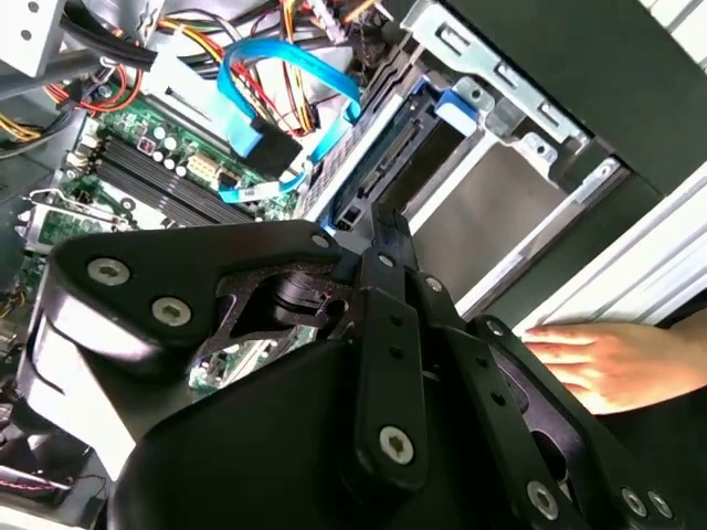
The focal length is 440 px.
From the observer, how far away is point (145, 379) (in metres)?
0.070

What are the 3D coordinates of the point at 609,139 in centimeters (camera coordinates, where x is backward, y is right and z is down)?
(-15.7, 9.3, -4.5)

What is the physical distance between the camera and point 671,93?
0.149 meters

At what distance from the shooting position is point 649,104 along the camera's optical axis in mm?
151

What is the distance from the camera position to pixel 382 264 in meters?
0.120

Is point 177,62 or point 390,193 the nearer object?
point 177,62

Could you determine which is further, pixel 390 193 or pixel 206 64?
pixel 206 64

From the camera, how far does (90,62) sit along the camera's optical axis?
0.258 m

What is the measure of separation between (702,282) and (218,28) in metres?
0.458

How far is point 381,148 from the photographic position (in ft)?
0.607

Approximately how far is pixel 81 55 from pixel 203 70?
7.1 cm

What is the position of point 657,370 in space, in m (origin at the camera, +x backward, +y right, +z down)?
(-0.402, 0.284, 0.100)

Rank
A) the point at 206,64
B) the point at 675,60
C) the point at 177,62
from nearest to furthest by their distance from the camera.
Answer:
the point at 177,62, the point at 675,60, the point at 206,64

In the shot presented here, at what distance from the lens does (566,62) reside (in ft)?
0.472

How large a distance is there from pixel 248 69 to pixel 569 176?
177 mm

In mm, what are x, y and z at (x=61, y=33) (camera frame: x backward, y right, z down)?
(-224, -150, -119)

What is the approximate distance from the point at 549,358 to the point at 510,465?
38.6cm

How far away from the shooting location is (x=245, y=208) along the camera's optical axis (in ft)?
1.120

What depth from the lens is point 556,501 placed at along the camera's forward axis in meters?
0.068

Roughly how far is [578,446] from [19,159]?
395 millimetres

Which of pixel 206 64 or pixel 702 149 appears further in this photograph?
pixel 206 64

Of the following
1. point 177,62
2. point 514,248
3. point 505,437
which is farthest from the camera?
point 514,248

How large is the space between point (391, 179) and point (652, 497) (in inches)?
5.38
